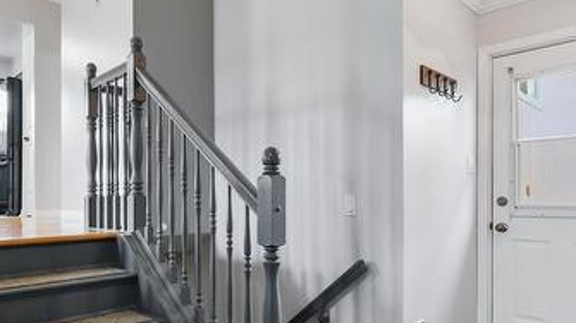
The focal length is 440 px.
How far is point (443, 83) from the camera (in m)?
2.68
